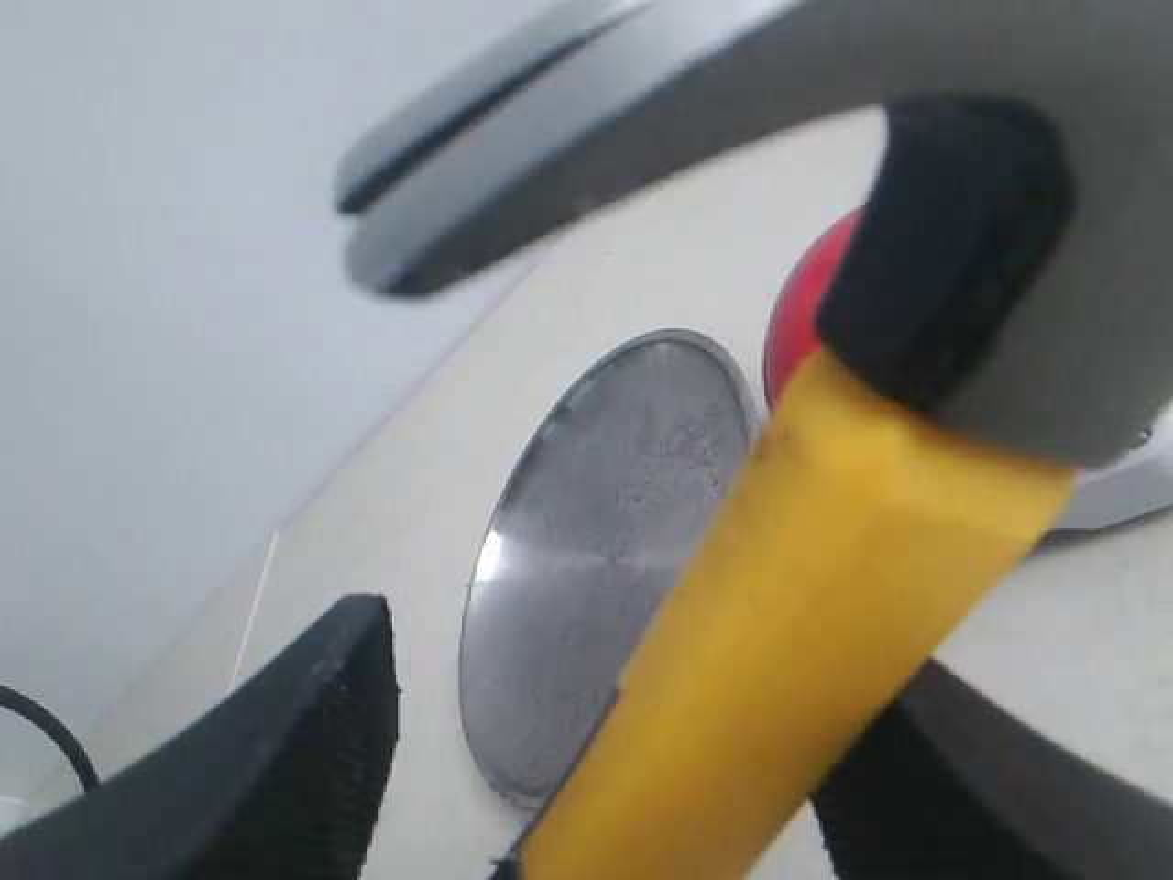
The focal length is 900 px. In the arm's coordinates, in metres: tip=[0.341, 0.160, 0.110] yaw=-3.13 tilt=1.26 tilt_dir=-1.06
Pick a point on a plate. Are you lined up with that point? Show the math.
Plate: at (587, 571)
Going straight down, the gripper lands at: (1136, 809)
Offset right in the picture ≈ -0.196 m
Offset up in the picture ≈ 0.131 m
Picture right, in the arm's axes = (cos(yaw), sin(yaw)) = (cos(-3.13), sin(-3.13)) = (-1.000, -0.012)
Picture up, in the arm's axes = (-sin(yaw), cos(yaw)) = (0.012, -1.000)
Move = offset right × picture right + offset up × picture up = -0.196 × (-1.000, -0.012) + 0.131 × (0.012, -1.000) = (0.198, -0.129) m
Goal = tip + move = (0.341, 0.160) + (0.198, -0.129) = (0.539, 0.031) m
Distance to move = √(0.198² + (-0.129)²) = 0.236 m
Lined up (within 0.02 m)? 0.236 ≥ 0.02, so no
